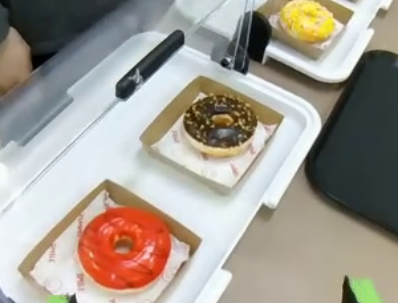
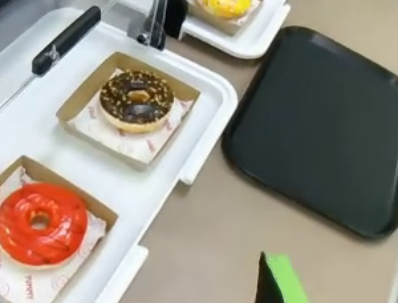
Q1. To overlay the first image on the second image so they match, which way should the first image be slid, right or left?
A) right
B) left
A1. B)

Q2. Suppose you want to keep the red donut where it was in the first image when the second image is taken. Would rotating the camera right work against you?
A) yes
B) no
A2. A)

